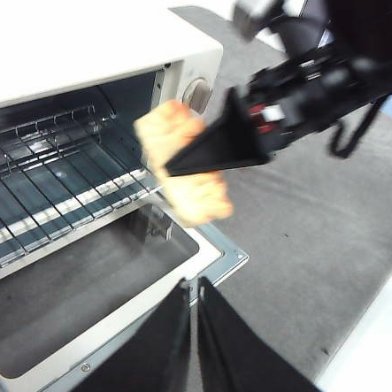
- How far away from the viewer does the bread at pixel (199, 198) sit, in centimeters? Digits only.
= 30.0
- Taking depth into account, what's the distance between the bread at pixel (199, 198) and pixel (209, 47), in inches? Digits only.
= 8.1
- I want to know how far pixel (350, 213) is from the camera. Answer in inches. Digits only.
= 24.8
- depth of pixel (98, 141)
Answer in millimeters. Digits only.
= 534
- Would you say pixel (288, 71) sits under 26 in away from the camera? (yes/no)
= yes
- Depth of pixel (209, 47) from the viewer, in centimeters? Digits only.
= 42.9
